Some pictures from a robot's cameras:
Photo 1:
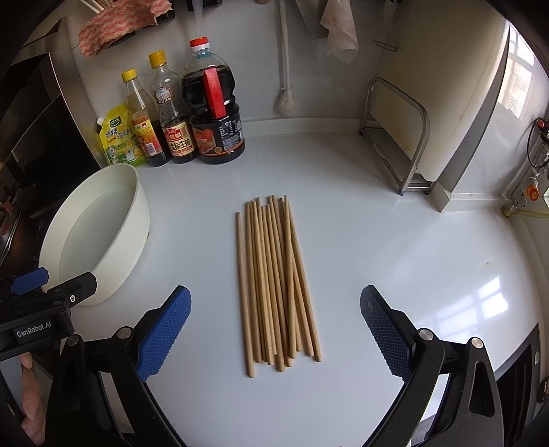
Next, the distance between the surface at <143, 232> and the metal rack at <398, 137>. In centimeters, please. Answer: 47.2 cm
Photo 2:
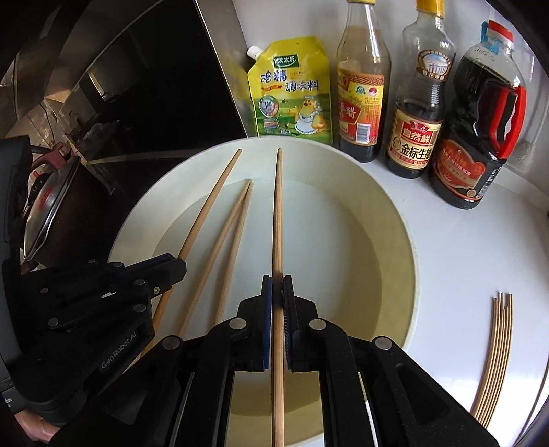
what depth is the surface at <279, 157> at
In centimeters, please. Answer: 20.5 cm
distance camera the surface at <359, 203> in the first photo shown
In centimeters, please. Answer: 33.1 cm
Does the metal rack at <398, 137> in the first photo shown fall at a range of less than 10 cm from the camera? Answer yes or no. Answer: no
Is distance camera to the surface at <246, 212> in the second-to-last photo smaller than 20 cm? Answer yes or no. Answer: no
